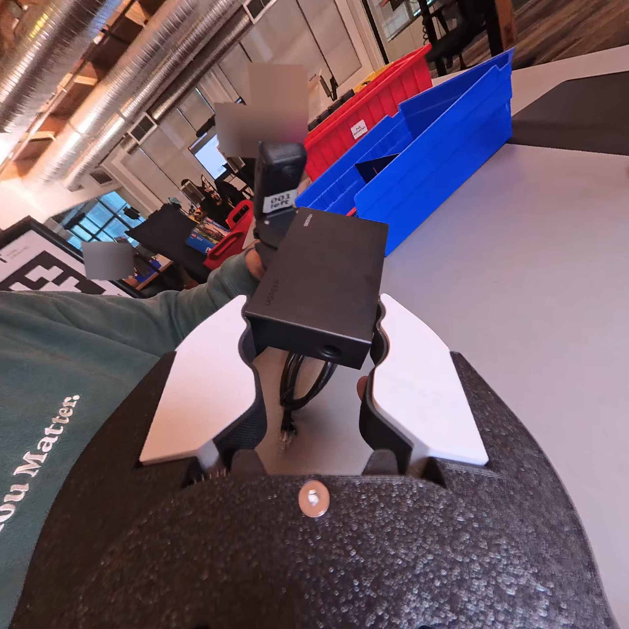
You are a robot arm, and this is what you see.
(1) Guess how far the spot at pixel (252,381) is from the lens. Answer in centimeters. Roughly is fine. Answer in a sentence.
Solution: The depth of the spot at pixel (252,381) is 8 cm.
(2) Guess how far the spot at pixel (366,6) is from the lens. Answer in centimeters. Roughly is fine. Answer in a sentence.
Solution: The spot at pixel (366,6) is at a depth of 313 cm.
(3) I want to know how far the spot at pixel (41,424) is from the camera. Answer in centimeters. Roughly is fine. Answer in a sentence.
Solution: The estimated depth of the spot at pixel (41,424) from the camera is 25 cm.
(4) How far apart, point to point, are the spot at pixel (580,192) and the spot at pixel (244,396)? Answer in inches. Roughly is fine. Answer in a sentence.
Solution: The distance of the spot at pixel (580,192) from the spot at pixel (244,396) is about 14 in.
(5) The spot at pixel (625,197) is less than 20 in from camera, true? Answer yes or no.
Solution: Yes.
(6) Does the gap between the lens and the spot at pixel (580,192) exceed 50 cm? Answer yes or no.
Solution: No.
